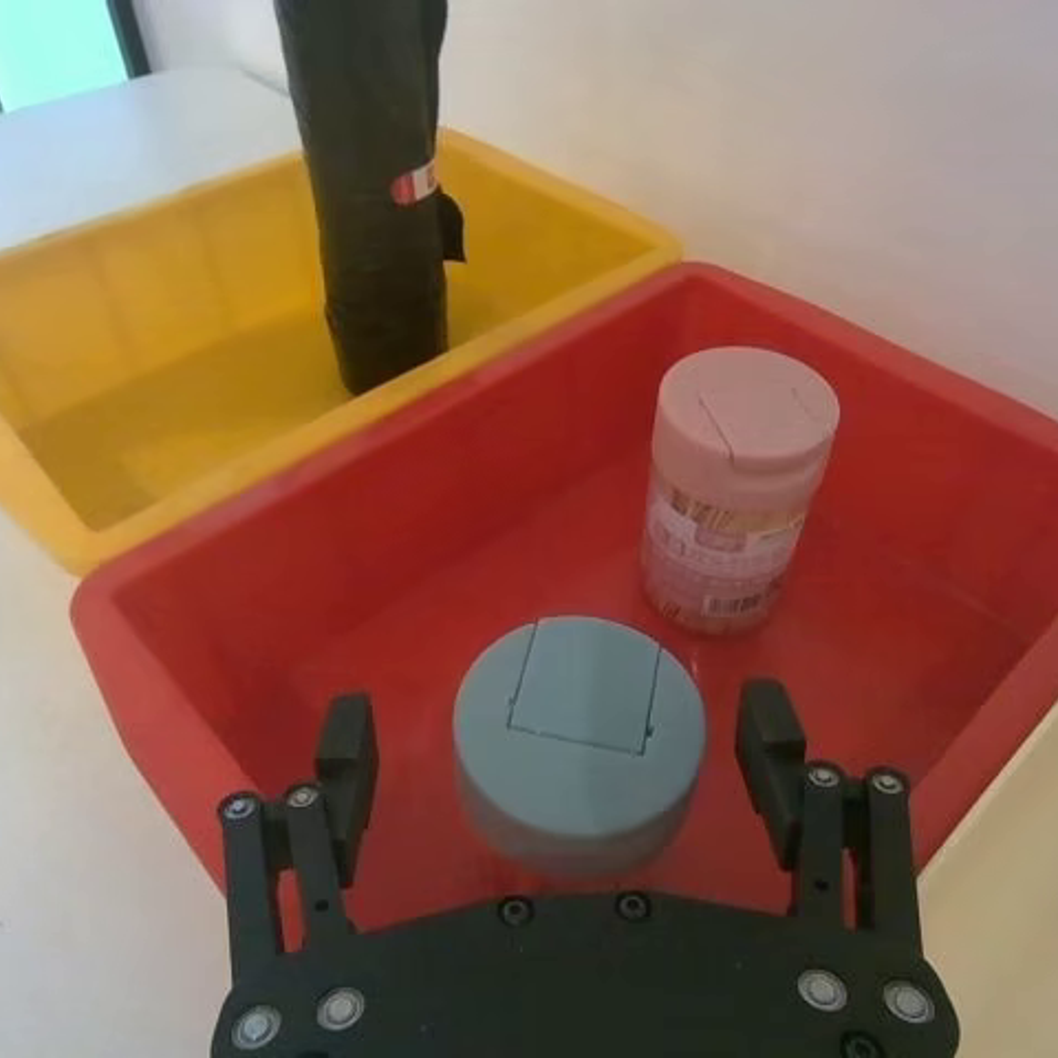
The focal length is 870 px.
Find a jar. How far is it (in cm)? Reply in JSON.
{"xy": [746, 419], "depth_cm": 22.9}
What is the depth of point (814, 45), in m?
0.314
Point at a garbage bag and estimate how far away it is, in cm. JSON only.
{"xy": [362, 56], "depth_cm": 26.3}
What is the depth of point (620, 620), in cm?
28.3
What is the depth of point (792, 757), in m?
0.160
